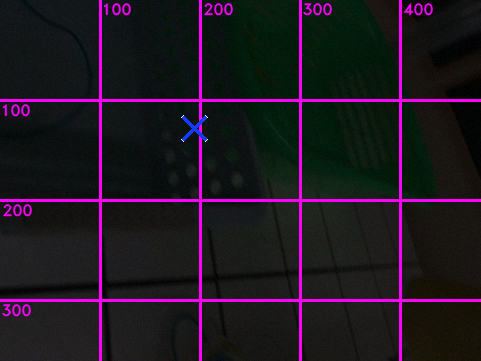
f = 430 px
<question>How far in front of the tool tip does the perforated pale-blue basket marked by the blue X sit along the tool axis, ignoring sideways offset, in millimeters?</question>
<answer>The approach-axis offset between the TCP and the perforated pale-blue basket marked by the blue X is 182 millimeters.</answer>
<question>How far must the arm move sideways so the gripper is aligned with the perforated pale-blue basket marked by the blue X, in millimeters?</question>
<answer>The side-to-side move that centers the gripper on the perforated pale-blue basket marked by the blue X is 6 millimeters to the right.</answer>
